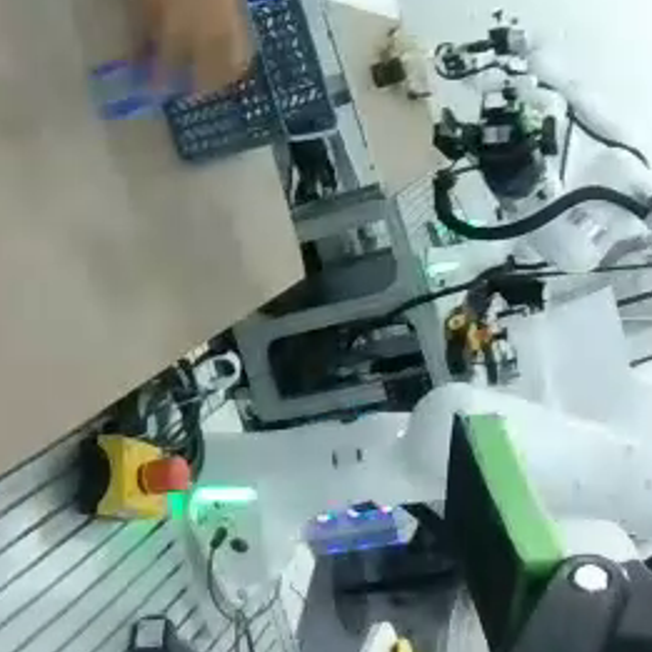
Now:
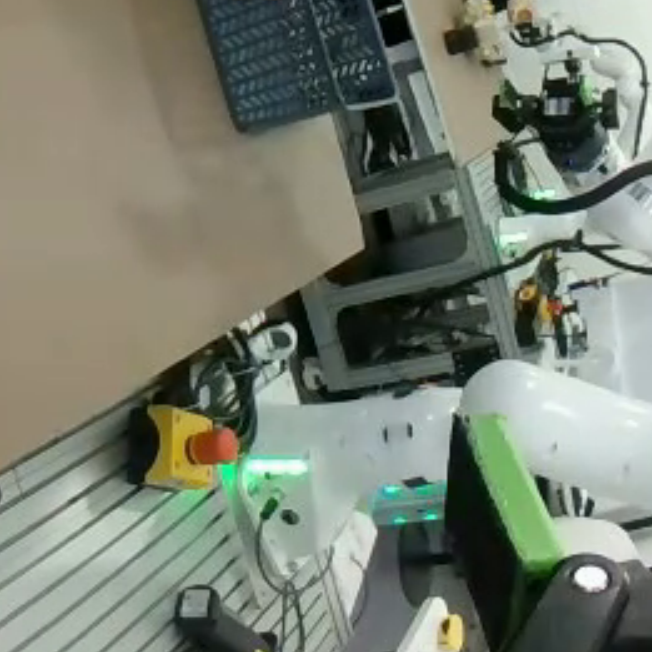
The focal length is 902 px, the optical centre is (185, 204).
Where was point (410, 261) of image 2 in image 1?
[339, 291]
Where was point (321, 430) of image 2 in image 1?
[267, 458]
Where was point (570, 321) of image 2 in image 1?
[499, 348]
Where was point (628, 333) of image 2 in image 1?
[559, 359]
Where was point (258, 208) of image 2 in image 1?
[204, 237]
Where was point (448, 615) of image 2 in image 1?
[396, 640]
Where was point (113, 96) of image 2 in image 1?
[65, 124]
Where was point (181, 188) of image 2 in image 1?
[131, 217]
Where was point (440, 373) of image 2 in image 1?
[373, 402]
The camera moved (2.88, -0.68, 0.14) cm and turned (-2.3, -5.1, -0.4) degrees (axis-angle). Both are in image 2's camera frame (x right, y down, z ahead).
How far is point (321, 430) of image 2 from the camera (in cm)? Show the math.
In image 1: (267, 458)
Lens distortion: too large to triangulate
Estimated depth ≈ 103.7 cm
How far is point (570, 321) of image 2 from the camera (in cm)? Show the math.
In image 1: (499, 348)
Lens distortion: too large to triangulate
Estimated depth ≈ 268.8 cm
